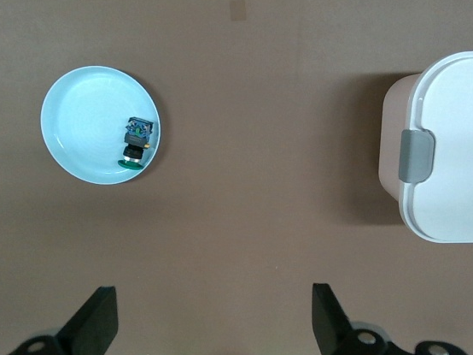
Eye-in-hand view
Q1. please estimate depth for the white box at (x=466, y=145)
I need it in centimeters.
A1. 39.0 cm, roughly.

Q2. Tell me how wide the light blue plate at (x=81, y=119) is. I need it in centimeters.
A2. I'd say 18.7 cm.

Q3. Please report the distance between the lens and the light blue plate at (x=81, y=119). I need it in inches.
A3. Estimated at 20.6 in.

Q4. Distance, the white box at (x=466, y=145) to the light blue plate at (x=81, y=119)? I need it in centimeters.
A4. Approximately 54.0 cm.

